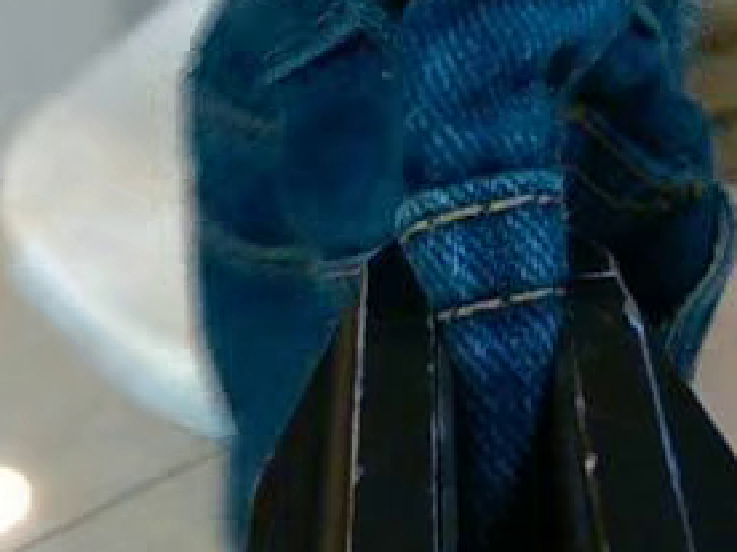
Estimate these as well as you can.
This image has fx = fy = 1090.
Range to the denim located at (471, 30)? Reply in plain English.
Answer:
That's 8.4 centimeters.
Work out whether the surface at (295, 425) or the surface at (682, 161) is the more distant one. Reply in plain English.
Answer:
The more distant is the surface at (682, 161).
Estimate how far from the lens the surface at (465, 49) is. Reply in plain English.
Answer:
About 8.3 centimeters.
For this image, determine the depth of the surface at (671, 265). Reply in plain English.
Answer:
Roughly 12.6 centimeters from the viewpoint.
